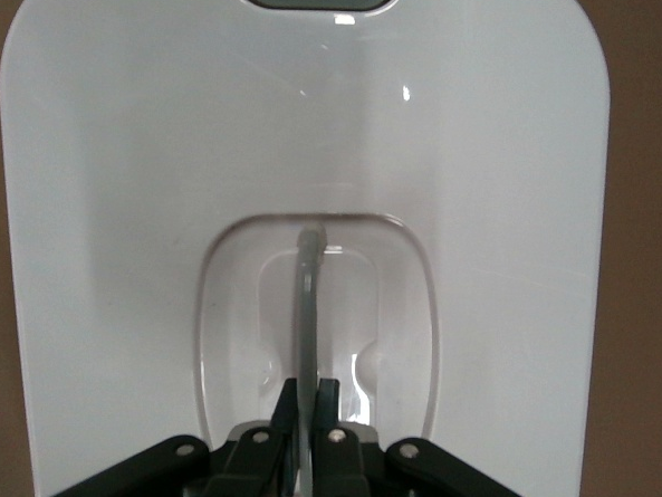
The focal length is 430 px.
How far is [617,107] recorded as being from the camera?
19.6 centimetres

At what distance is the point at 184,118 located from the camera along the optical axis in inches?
6.05

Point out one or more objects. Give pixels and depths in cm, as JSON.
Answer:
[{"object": "lid", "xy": [313, 151], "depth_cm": 15.5}, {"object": "thin grey handle", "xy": [308, 286], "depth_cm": 15.0}]

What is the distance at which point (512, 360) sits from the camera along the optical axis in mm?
167

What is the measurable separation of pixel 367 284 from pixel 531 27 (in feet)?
0.35

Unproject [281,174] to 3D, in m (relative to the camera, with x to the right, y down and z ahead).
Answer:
(-0.018, -0.026, 0.156)

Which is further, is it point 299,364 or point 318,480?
point 299,364

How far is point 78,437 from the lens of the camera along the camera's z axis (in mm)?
170

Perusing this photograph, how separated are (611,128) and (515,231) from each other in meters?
0.09

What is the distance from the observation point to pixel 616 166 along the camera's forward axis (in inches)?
7.87

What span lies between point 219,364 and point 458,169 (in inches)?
4.58

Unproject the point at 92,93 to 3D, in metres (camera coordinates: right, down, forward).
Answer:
(-0.083, -0.054, 0.151)

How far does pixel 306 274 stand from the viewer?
15.1 centimetres

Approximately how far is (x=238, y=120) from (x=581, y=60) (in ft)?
0.40

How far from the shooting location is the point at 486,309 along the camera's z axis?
6.44 inches

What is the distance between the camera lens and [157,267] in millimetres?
161
